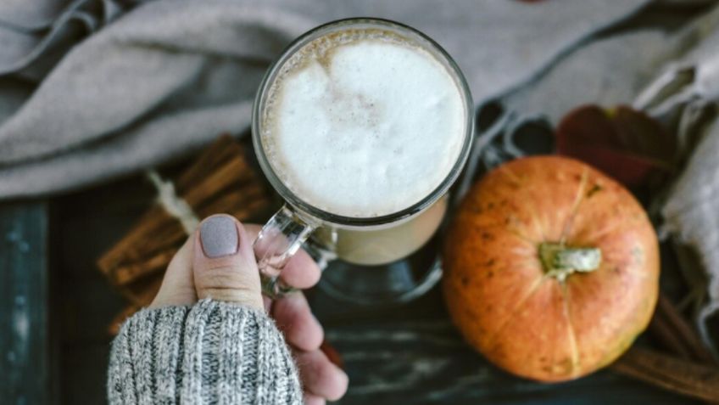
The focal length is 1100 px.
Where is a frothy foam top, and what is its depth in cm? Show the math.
Location: (363, 123)
Endpoints: (261, 130), (465, 116)
Size in the image = sqrt((465 - 261)**2 + (130 - 116)**2) = 204 px
True size ~ 7.9 cm
Distance from the camera = focal length * true size / size in the image = 1100 * 7.9 / 204 = 42.6 cm
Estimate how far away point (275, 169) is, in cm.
42.3
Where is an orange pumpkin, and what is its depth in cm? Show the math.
Location: (550, 268)
Endpoints: (525, 158), (576, 377)
Size in the image = sqrt((576 - 525)**2 + (377 - 158)**2) = 225 px
True size ~ 9.8 cm
Distance from the camera = focal length * true size / size in the image = 1100 * 9.8 / 225 = 47.9 cm
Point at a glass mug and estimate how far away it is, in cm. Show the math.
Location: (338, 227)
Endpoints: (277, 295), (420, 33)
Size in the image = sqrt((420 - 277)**2 + (295 - 33)**2) = 298 px
True size ~ 11.8 cm
Distance from the camera = focal length * true size / size in the image = 1100 * 11.8 / 298 = 43.6 cm
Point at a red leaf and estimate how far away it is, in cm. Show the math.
Location: (616, 142)
Endpoints: (558, 126), (673, 158)
Size in the image = sqrt((673 - 558)**2 + (158 - 126)**2) = 119 px
True size ~ 5.8 cm
Distance from the camera = focal length * true size / size in the image = 1100 * 5.8 / 119 = 53.6 cm
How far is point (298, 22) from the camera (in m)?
0.527
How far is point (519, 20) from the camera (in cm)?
56.2
